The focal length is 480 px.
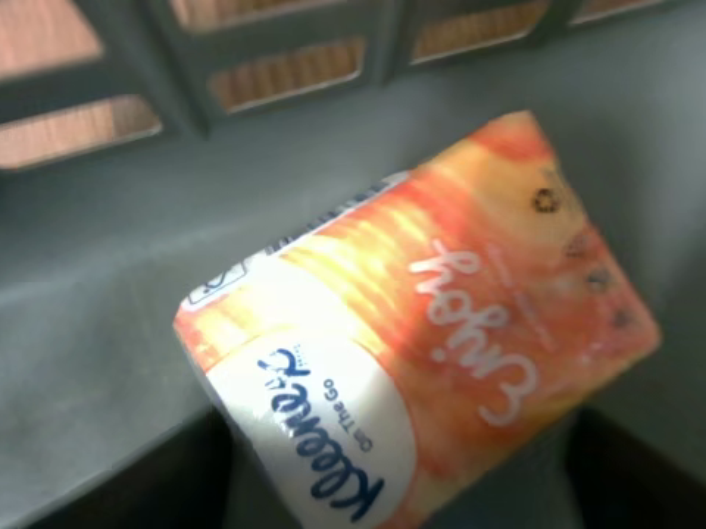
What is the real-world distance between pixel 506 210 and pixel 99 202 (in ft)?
0.245

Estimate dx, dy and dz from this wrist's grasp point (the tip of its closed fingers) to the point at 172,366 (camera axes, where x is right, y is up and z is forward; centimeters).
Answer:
(-4.4, 1.3, 0.5)

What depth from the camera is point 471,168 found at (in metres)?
0.080

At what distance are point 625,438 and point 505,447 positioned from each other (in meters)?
0.019

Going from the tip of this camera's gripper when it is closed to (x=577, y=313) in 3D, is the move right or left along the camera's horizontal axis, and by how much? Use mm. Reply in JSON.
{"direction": "right", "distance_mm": 30}

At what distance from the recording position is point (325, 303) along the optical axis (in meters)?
0.077

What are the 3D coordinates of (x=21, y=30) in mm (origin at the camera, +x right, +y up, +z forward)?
(-63, 45, 96)

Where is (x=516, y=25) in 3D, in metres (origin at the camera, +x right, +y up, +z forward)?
(0.032, 0.047, 0.091)

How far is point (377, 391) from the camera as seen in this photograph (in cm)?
7.6

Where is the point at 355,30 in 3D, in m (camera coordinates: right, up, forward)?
(0.000, 0.036, 0.074)

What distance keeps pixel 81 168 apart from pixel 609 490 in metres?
0.102

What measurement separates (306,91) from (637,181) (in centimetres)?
8.3

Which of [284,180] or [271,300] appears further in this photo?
[284,180]

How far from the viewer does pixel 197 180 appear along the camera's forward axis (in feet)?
0.317

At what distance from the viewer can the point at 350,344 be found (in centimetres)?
7.6

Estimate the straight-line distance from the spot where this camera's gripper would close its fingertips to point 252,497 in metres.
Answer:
0.032

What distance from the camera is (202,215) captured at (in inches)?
3.89

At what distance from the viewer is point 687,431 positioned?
0.112 meters

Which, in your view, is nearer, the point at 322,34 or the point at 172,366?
the point at 322,34

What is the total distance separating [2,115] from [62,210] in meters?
0.028

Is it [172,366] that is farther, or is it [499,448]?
[172,366]

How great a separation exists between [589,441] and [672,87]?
92 millimetres

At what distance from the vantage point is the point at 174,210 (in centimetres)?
9.7

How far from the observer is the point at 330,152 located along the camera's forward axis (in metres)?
0.100
